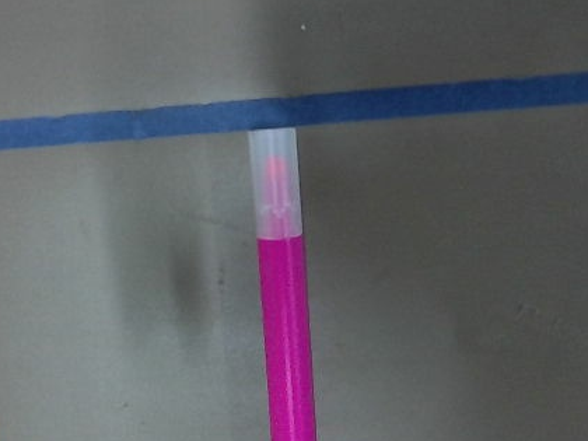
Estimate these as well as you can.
In three-dimensional space, how far apart are the point at (66, 90) and the point at (213, 182) in millimeters? No need to be exact.
57 millimeters
How far away does the point at (371, 438) sit from the point where this was shot in millimeters? No need to be exact.
231 millimeters
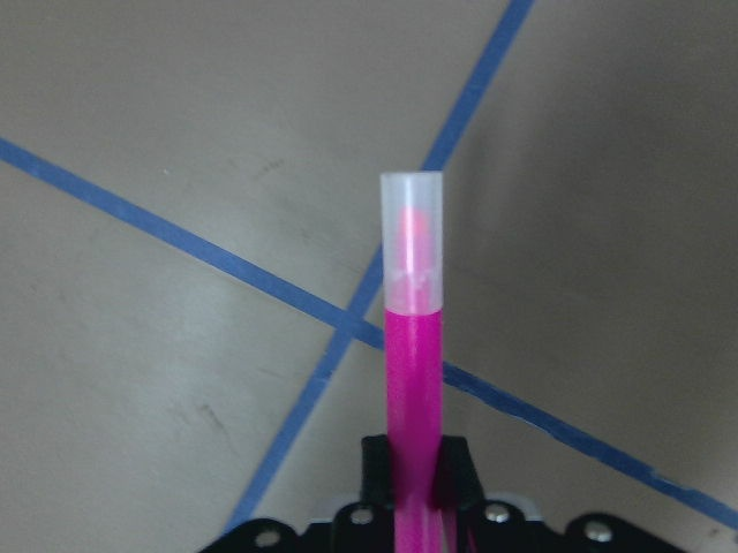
In three-dimensional space, how far apart are the point at (557, 523) and the point at (522, 57) in millimeters? No need to be exact.
211 millimeters
How far away does the point at (428, 466) sit from the point where this was shot in millimeters? No need to be exact.
146 millimeters
